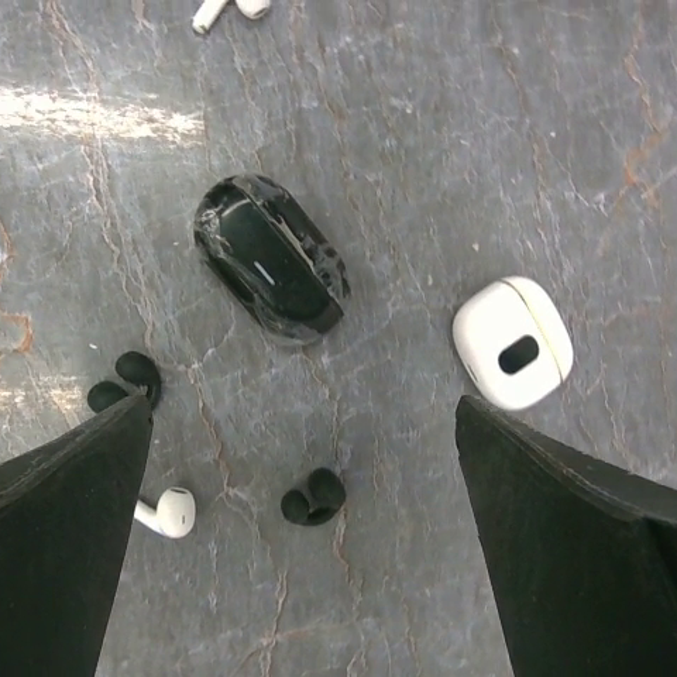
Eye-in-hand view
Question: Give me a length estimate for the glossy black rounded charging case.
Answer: about 6.5 cm

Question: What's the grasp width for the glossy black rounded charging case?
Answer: about 3.8 cm

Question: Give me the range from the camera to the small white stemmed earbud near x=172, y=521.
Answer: about 20.5 cm

